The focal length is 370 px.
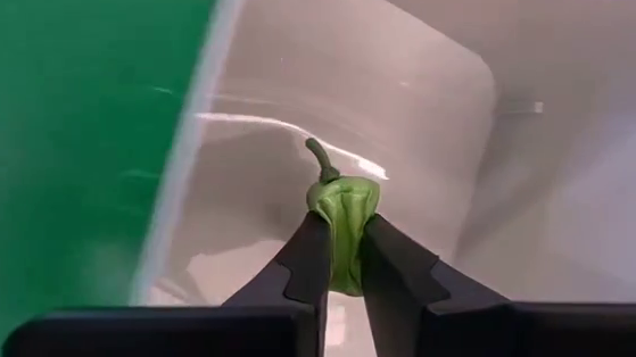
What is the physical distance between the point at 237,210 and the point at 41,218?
0.196 feet

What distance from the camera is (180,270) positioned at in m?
0.13

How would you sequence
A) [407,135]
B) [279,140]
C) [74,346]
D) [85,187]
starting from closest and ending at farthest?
[74,346], [85,187], [279,140], [407,135]

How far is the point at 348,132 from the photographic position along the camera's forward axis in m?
0.15

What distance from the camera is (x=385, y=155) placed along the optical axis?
0.16m

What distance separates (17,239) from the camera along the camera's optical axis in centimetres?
11.0

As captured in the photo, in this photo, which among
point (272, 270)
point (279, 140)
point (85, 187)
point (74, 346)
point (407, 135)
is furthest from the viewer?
point (407, 135)

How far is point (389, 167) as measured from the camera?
0.521 feet

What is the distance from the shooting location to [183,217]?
0.13 meters

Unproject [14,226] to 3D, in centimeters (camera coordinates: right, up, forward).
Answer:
(-9.1, -1.5, 10.9)

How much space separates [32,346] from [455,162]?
16.2cm

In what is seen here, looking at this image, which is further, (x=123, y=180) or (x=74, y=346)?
(x=123, y=180)

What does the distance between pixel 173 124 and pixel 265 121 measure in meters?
0.03

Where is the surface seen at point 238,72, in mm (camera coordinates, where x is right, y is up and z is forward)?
(-28, 37, 128)

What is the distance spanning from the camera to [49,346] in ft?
0.12

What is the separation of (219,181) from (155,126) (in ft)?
0.09

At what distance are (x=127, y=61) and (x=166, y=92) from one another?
0.01 meters

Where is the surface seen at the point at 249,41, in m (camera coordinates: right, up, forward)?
(-0.024, 0.048, 0.128)

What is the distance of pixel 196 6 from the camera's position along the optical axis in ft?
0.41

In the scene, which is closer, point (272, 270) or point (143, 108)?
point (272, 270)

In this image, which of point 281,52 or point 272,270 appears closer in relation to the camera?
point 272,270

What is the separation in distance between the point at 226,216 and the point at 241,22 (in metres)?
0.07

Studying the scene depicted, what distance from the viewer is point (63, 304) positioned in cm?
11.7
